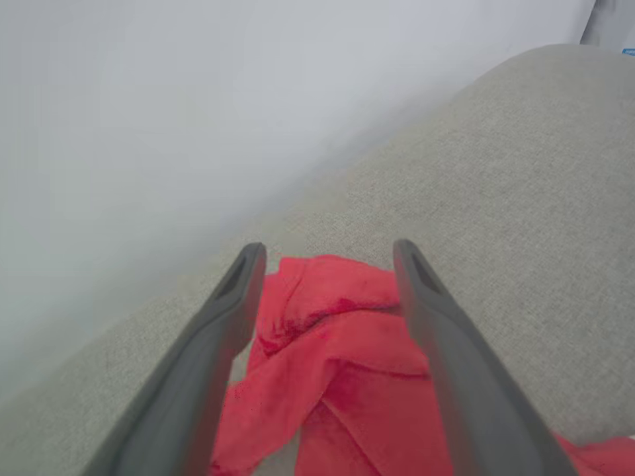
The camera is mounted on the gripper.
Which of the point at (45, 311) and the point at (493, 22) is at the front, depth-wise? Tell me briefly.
That would be the point at (45, 311).
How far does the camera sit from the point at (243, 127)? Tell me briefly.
About 378 mm.
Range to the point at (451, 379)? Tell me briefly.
63 mm.
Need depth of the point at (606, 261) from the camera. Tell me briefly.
I'd estimate 196 mm.
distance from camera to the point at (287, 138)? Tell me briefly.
About 416 mm from the camera.
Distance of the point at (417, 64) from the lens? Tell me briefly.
Maybe 443 mm.
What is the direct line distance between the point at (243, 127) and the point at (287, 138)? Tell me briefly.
They're about 60 mm apart.
